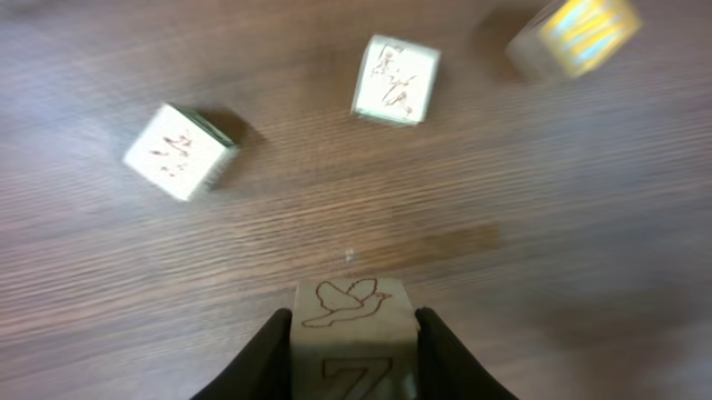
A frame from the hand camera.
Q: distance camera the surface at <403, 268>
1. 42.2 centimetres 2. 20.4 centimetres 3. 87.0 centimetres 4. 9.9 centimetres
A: 2
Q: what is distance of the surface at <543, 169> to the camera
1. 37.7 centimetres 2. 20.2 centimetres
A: 2
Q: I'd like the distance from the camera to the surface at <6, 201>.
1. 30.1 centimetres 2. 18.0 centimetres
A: 2
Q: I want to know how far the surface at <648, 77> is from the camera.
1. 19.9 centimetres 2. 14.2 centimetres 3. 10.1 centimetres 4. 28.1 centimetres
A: 1
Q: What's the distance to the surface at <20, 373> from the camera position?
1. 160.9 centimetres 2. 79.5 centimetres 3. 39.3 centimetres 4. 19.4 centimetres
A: 4
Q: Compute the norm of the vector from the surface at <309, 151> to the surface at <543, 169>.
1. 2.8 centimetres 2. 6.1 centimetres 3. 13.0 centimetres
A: 3
